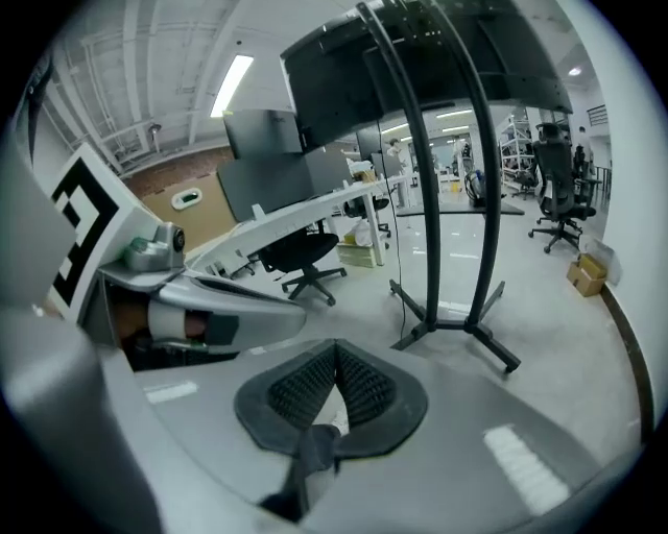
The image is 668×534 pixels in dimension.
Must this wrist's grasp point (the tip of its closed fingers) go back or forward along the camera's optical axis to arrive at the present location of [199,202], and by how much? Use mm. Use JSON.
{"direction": "forward", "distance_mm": 295}

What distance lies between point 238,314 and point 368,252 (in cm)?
135.5

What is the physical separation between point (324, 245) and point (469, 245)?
143.9 cm

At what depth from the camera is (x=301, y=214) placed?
0.725 metres

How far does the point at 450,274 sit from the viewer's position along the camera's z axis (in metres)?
1.050

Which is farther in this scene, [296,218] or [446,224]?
[446,224]

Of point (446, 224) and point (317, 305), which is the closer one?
point (317, 305)

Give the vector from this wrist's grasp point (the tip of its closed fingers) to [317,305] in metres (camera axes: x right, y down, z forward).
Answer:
(-0.146, 0.257, 1.048)

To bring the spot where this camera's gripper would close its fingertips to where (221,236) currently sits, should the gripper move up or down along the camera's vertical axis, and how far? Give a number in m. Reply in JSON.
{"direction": "up", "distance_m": 0.150}

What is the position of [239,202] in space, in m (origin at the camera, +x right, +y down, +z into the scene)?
(-0.360, -0.224, 0.497)

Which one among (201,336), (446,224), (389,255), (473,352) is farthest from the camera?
(446,224)

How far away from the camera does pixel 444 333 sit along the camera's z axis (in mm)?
680

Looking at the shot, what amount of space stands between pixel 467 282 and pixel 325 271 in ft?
3.632

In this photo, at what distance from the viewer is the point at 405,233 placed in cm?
202.8

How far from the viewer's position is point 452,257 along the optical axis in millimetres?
1232

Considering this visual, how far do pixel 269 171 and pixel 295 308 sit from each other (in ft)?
2.180

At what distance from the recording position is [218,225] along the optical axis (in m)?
0.462

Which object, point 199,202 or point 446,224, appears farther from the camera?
point 446,224

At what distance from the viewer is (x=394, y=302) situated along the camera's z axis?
0.989m

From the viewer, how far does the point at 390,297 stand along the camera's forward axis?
1041 millimetres

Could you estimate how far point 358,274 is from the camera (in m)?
1.402

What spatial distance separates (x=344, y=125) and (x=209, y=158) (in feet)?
11.499

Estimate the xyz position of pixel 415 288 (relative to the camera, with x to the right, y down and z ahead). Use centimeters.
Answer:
(55.5, 17.4, 104.5)

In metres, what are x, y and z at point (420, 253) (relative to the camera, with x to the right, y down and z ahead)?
(0.811, -0.100, 1.448)

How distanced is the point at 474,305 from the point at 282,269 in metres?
1.028

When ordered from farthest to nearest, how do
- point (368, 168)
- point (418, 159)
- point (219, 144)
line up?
point (219, 144), point (368, 168), point (418, 159)

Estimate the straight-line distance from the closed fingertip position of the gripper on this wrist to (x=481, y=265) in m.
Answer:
0.615
